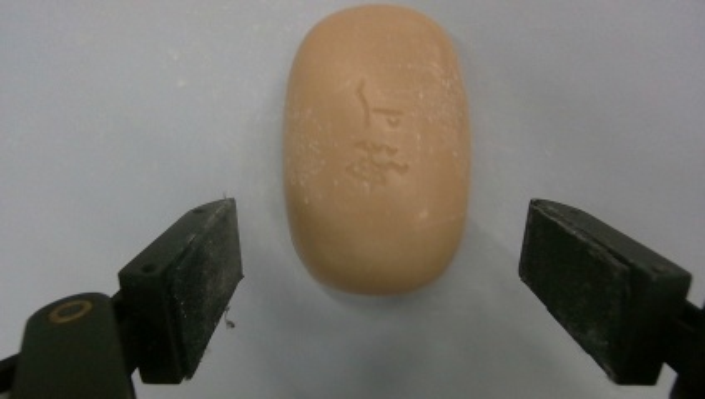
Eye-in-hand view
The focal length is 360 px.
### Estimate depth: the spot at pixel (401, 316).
It's about 11.9 cm away.

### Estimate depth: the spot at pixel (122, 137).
It's about 13.1 cm away.

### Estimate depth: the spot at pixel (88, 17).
It's about 13.6 cm away.

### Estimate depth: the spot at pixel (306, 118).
It's about 10.2 cm away.

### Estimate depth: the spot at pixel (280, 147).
It's about 12.7 cm away.

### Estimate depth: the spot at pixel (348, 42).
It's about 10.4 cm away.

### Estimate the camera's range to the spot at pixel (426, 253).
The spot at pixel (426, 253) sits about 10.1 cm away.

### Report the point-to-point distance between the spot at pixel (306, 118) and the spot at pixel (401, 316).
Around 7.0 cm, point to point.

